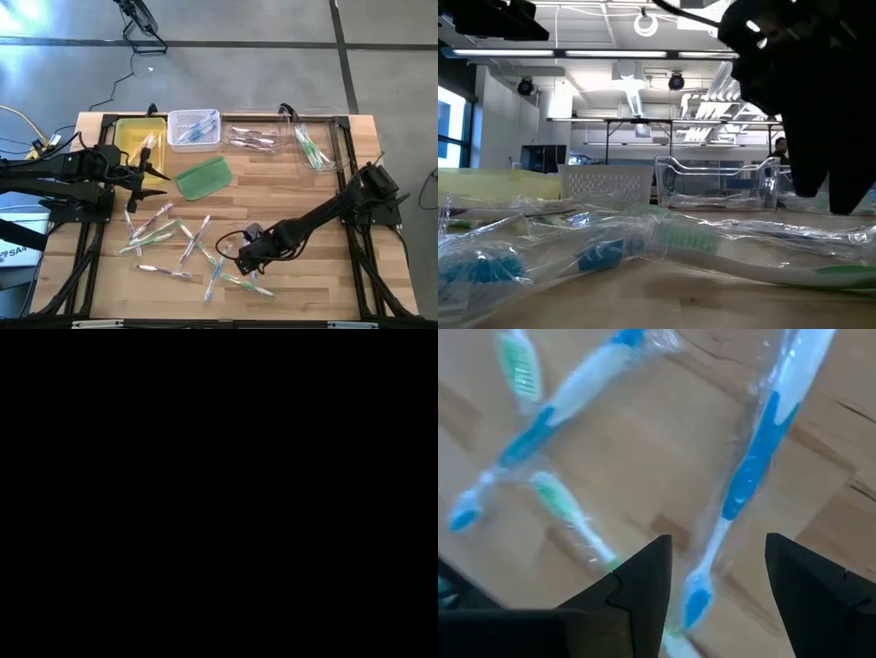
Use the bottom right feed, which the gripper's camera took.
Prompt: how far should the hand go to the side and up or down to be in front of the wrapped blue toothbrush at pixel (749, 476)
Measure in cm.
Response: right by 1.4 cm, then up by 1.6 cm

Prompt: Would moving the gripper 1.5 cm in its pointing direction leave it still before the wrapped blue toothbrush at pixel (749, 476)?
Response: yes

